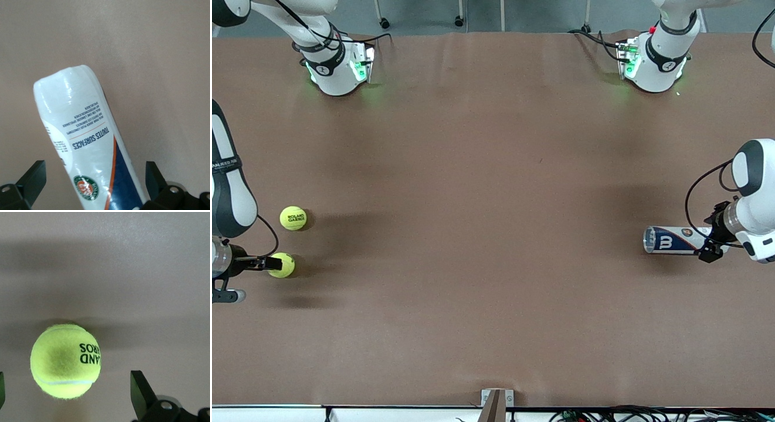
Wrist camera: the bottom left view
Question: Could a parallel gripper set to 3 centimetres close around the tennis ball located at 66,361?
Answer: No

Question: Quick one: depth of the tennis ball located at 66,361?
Answer: 18.6 centimetres

